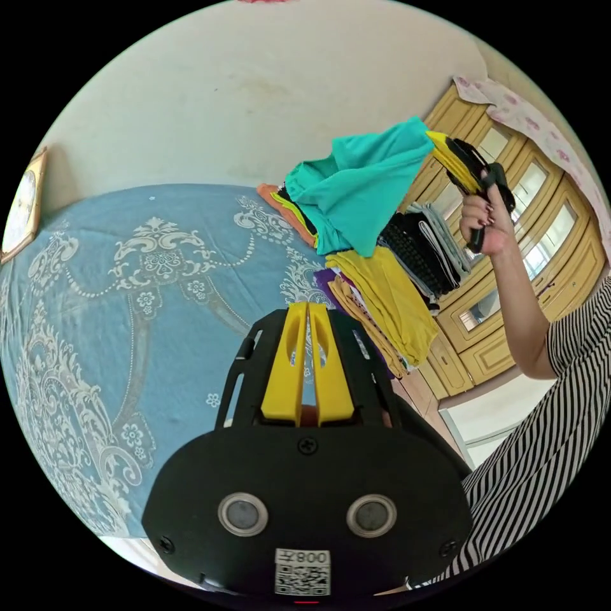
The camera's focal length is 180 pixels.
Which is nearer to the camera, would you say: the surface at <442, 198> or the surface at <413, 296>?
the surface at <413, 296>
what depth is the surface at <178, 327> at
approx. 33.2 centimeters
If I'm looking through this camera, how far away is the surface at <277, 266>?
approx. 57.9 centimeters
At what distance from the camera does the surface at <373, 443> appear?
approx. 4.7 centimeters
